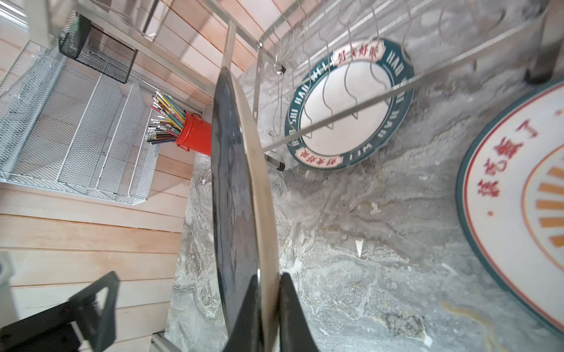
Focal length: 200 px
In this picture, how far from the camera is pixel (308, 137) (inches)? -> approx. 13.4 inches
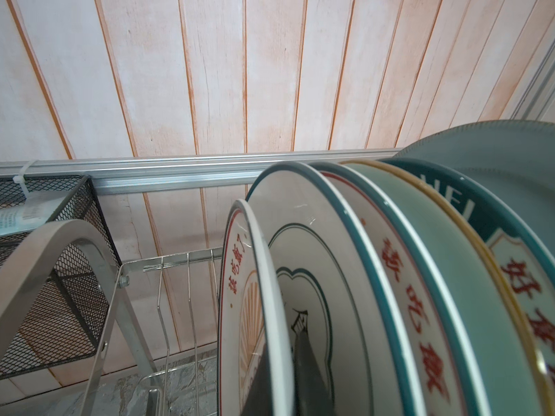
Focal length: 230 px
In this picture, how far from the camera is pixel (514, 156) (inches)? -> approx. 5.2 inches
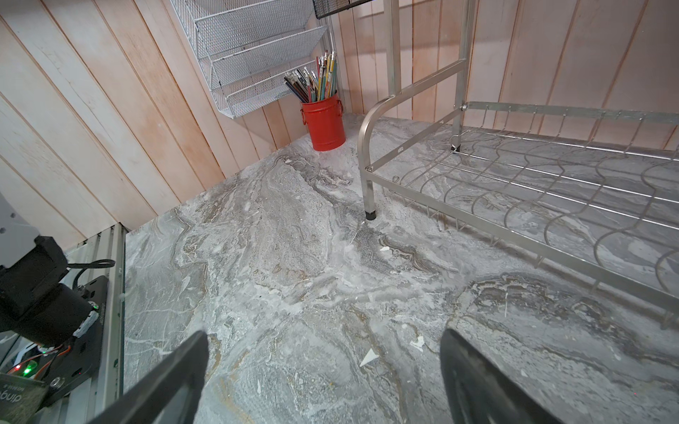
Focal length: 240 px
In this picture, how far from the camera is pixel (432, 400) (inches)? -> approx. 7.6 inches
